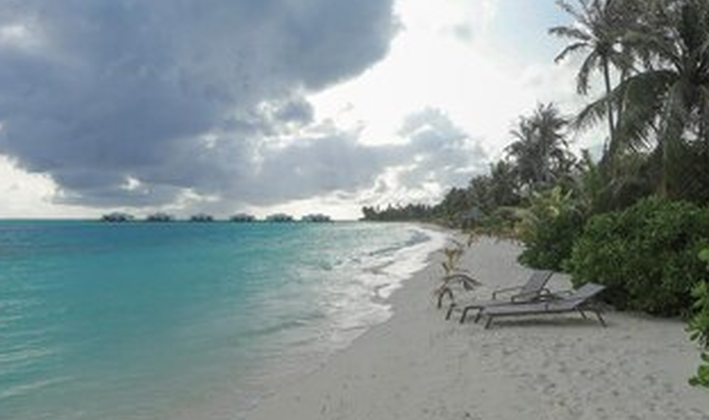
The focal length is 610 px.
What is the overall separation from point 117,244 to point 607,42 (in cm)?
5863

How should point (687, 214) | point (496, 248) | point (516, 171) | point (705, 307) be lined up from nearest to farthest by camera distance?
1. point (705, 307)
2. point (687, 214)
3. point (496, 248)
4. point (516, 171)

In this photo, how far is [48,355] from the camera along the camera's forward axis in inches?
451

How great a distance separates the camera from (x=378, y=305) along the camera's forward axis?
1558 centimetres

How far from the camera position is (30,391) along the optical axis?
895cm

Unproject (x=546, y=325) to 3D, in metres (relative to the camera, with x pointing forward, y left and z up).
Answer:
(10.23, -3.26, -1.92)

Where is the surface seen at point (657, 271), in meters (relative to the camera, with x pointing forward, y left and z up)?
(10.34, -5.29, -1.04)

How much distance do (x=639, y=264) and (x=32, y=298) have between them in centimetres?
1845

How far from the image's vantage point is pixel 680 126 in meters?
16.0

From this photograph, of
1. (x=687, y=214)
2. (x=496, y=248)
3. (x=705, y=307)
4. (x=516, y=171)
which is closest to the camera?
(x=705, y=307)

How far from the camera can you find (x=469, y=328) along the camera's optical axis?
409 inches

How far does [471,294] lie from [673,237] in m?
5.31

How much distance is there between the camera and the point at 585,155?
18.4 m

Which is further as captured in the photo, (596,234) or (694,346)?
(596,234)

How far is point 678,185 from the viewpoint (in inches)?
651

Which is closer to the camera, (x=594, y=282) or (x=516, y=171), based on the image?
(x=594, y=282)

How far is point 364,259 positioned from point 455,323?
22.0 meters

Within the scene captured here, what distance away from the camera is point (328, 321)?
13740 millimetres

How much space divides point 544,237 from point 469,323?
8199mm

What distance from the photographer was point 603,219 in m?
12.0

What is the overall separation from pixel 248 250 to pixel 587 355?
138 feet

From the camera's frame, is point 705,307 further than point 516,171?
No

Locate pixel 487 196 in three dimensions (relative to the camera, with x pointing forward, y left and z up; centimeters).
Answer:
(5902, -1324, 147)
